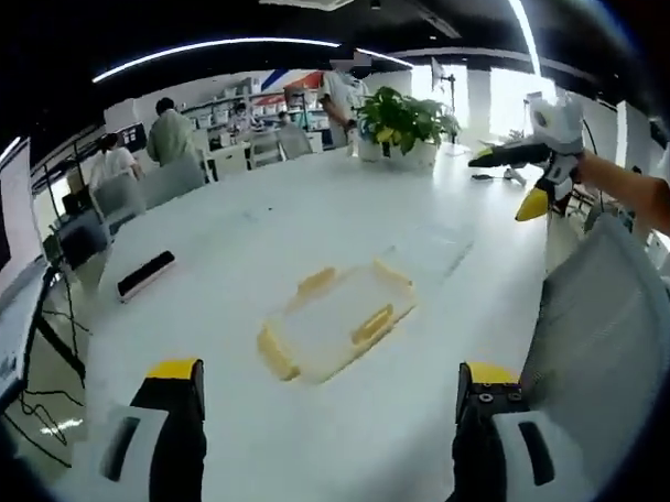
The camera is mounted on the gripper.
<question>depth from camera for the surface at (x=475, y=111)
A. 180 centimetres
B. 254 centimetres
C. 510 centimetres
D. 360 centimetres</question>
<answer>D</answer>
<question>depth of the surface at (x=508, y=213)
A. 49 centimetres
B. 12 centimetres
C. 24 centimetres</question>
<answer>A</answer>
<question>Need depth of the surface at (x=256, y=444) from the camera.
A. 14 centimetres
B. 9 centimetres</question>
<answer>A</answer>
